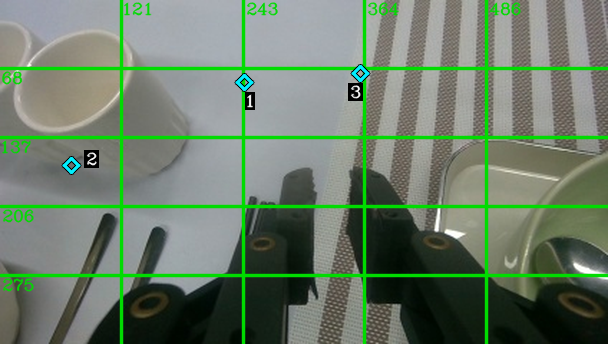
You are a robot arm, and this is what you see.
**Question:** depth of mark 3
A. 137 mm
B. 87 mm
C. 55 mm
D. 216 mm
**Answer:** D

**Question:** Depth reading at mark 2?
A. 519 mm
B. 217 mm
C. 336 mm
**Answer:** B

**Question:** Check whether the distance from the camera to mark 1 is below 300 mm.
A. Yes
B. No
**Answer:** A

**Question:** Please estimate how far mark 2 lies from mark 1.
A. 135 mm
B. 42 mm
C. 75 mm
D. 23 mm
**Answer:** A

